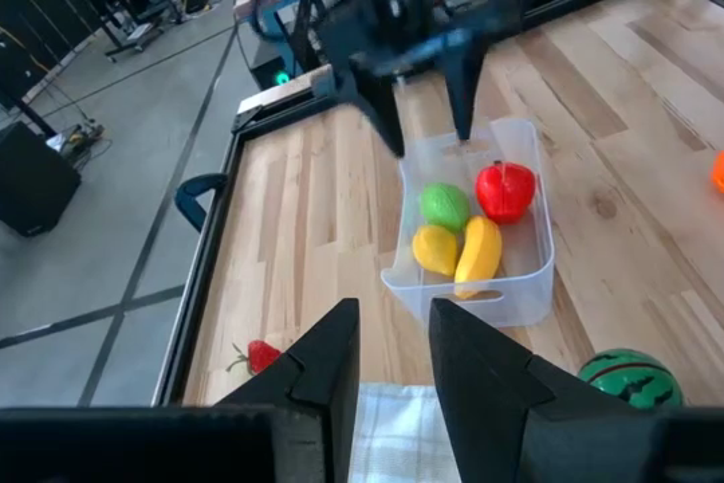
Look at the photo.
- Right or left: which direction should I push the banana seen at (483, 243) to widen its gap from the photo's centre line?
= right
- If the camera were level and pointing due south, would the red fruit seen at (507, 179) be toward the west or east?
= west
- Splitting the photo into two halves along a vertical line through the gripper, is the lemon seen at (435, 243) found in the left or right part?
= right
- If the gripper was sweeping rightward in the camera view to line up with the lemon and stopped now, which describes its error, overshot or stopped short?
= stopped short
